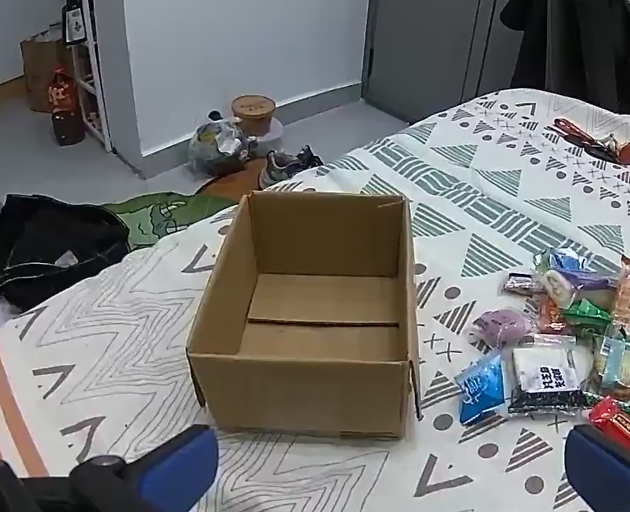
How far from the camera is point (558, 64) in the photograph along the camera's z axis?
95.5cm

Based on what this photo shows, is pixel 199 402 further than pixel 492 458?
Yes

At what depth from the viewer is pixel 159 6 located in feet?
4.283

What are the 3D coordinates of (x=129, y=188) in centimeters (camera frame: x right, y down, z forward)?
(-55.3, -20.5, 151.2)

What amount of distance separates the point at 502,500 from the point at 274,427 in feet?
0.575

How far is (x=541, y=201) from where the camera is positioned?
0.652 meters

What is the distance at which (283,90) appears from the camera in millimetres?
1758

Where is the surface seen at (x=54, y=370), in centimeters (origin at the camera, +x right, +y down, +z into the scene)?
(-24.5, 9.9, 44.5)

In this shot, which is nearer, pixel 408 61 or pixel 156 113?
pixel 156 113

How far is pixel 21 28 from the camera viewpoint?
79.64 inches

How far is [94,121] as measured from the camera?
1.683m

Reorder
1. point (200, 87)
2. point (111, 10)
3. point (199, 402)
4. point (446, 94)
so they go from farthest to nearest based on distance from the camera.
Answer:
1. point (446, 94)
2. point (200, 87)
3. point (111, 10)
4. point (199, 402)

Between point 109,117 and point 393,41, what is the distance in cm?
100.4

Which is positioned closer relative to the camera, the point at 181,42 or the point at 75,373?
the point at 75,373

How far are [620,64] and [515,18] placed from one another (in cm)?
31.0

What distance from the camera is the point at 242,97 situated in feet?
5.223

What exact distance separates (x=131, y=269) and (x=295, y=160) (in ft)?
2.976

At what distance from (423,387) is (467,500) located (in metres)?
0.117

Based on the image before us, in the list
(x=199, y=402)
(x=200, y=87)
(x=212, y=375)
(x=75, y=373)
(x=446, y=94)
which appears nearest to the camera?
(x=212, y=375)

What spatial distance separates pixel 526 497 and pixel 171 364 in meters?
0.312

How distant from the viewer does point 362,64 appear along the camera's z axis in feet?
6.338

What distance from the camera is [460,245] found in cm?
58.4

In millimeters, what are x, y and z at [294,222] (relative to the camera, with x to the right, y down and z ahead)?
(-20, -32, 510)
